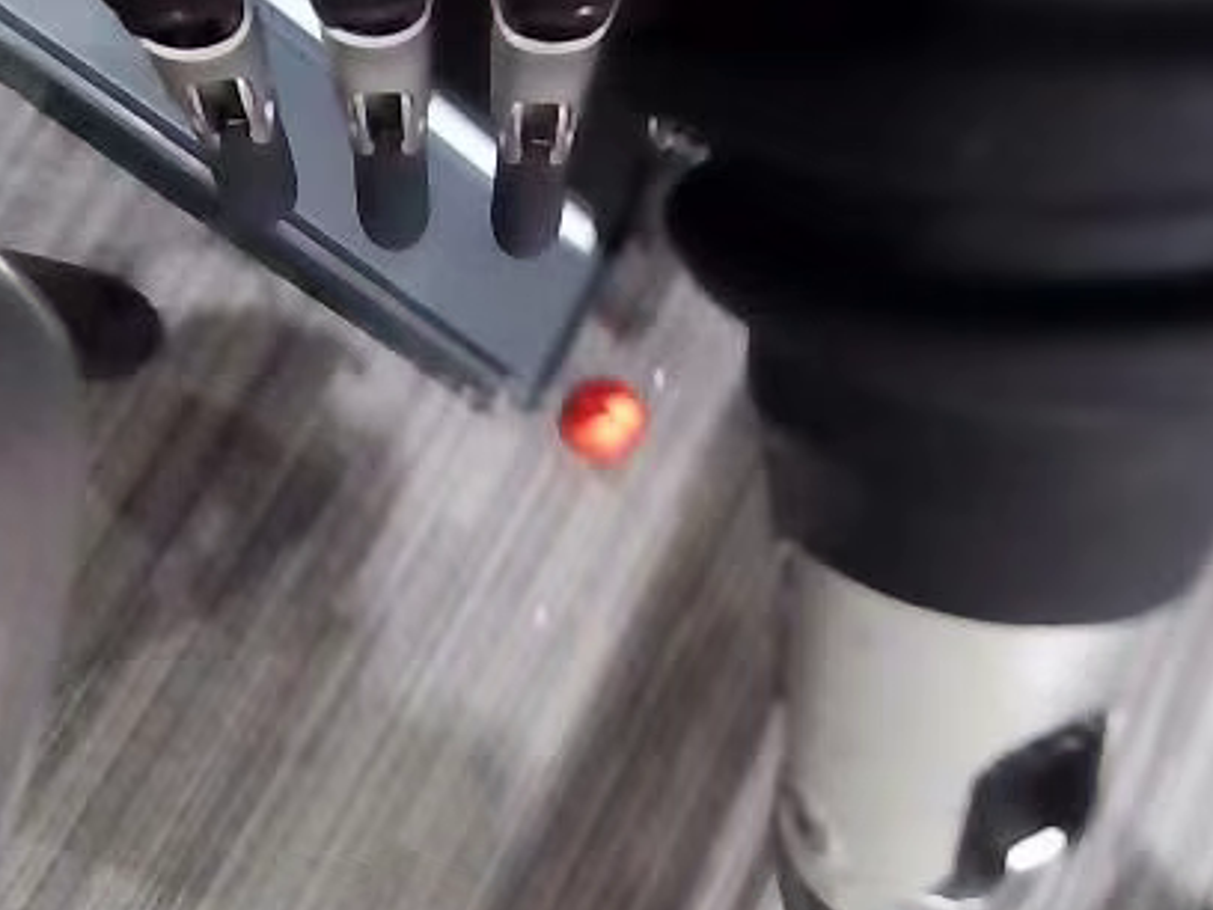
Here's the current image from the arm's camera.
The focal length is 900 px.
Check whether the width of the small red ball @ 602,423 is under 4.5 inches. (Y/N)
Y

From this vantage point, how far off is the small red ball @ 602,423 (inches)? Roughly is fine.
25 inches

